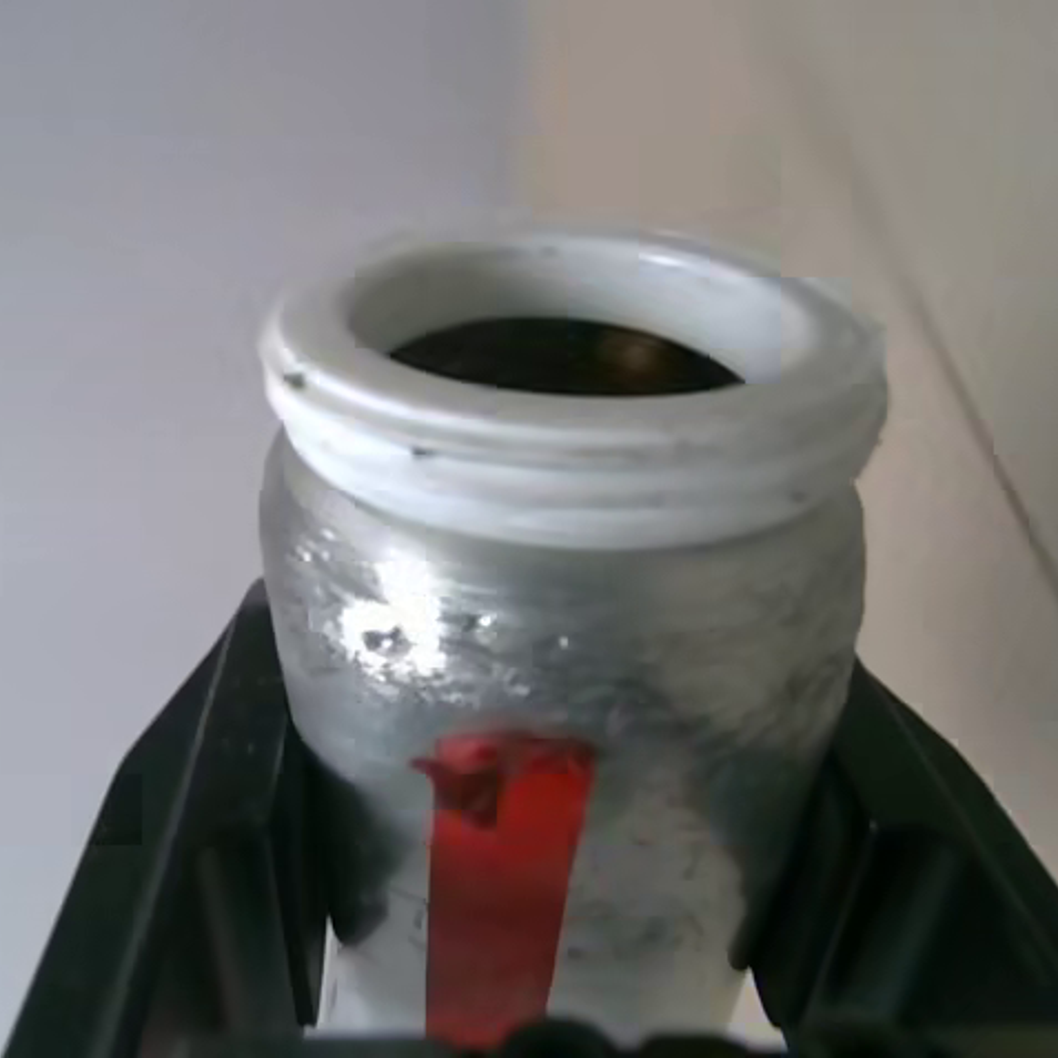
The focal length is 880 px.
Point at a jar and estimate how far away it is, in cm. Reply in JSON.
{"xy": [566, 615], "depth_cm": 5.3}
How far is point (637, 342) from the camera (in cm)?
6.6
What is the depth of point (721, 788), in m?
0.059
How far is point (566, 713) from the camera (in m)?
0.055
